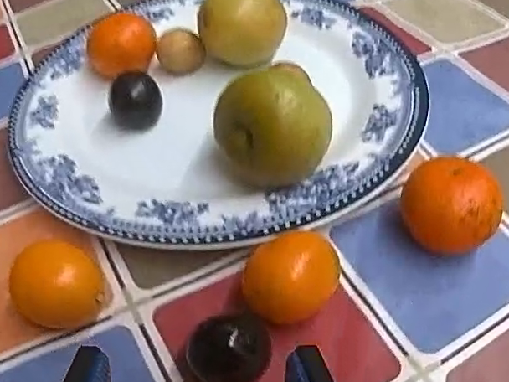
Query: If I drew a straight line from the dark fruit at <136, 95> to the blue-and-white plate at <158, 186>, how long would it be?
Result: 0.049 m
Query: What depth does the camera see the dark fruit at <136, 95> at?
Result: 0.243 m
Query: Can I get the width of the dark fruit at <136, 95>?
Result: 0.026 m
